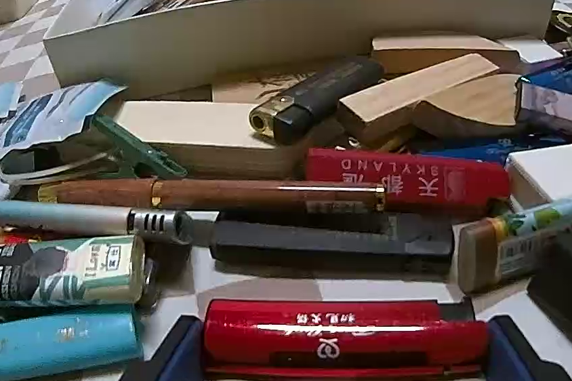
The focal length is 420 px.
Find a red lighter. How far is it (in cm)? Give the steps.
Pixel: (263, 339)
Opposite edges: (345, 301), (345, 378)
Span in pixels = 378 - 301 = 77 px
True span ≈ 2.1 cm
Distance = focal length × true span / span in pixels = 420 × 2.1 / 77 = 11.5 cm
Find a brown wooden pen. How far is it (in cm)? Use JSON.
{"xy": [113, 192], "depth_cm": 13.6}
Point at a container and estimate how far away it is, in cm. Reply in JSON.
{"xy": [162, 52], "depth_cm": 18.6}
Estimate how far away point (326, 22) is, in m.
0.201
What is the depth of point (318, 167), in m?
0.144
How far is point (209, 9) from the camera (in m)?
0.177
